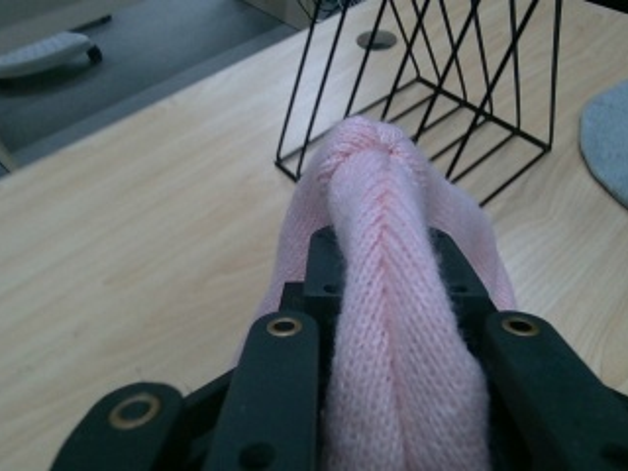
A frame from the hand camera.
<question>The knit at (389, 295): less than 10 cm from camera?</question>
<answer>Yes</answer>
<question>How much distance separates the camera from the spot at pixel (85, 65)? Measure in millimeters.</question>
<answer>That's 1671 mm.</answer>
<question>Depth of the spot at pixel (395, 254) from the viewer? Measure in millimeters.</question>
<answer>Looks like 82 mm.</answer>
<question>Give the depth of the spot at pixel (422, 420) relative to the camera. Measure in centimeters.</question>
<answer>The depth is 6.9 cm.</answer>
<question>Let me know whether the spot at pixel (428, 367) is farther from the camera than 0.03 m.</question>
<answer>Yes</answer>
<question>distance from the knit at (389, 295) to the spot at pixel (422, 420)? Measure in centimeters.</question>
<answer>2.2 cm or so.</answer>
